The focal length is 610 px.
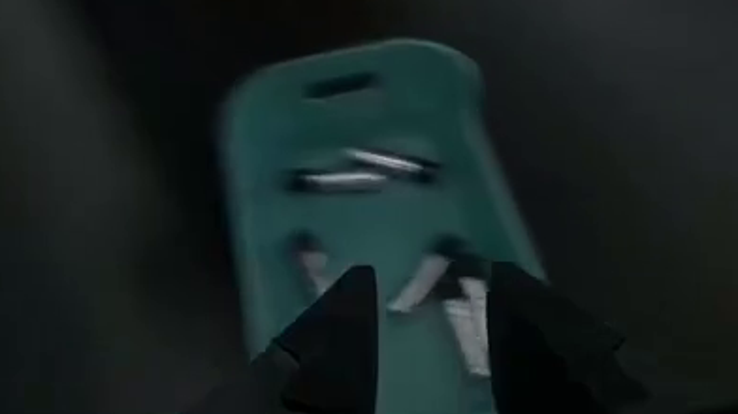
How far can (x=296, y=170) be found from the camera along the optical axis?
0.955ft

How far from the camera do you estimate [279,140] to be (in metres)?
0.277

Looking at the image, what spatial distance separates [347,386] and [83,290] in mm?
244

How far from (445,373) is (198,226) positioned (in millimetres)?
131

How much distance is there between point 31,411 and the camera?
0.821ft

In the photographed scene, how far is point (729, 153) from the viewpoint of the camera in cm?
30.4

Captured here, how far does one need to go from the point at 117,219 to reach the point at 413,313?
0.480ft

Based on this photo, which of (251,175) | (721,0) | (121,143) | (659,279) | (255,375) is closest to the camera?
(255,375)

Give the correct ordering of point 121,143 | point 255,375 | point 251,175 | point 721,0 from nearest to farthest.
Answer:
point 255,375
point 251,175
point 121,143
point 721,0

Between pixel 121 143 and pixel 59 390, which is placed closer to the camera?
pixel 59 390

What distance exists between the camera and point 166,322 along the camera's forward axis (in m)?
0.267

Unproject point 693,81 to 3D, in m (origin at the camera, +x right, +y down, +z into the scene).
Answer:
(0.172, -0.067, 0.325)

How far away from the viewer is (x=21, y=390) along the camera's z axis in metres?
0.254

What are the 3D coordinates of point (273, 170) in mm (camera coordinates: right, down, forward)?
(-44, -17, 283)

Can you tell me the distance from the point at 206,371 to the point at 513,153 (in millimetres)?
175

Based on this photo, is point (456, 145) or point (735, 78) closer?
point (456, 145)

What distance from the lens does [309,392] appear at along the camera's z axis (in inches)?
2.47

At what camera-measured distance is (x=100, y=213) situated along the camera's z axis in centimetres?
29.3

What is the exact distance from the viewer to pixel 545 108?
1.045ft

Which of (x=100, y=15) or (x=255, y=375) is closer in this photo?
(x=255, y=375)

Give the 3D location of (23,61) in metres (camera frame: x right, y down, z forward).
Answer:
(-0.194, -0.082, 0.339)

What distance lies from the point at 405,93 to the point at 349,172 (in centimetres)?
4.5

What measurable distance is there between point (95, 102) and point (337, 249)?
6.25 inches
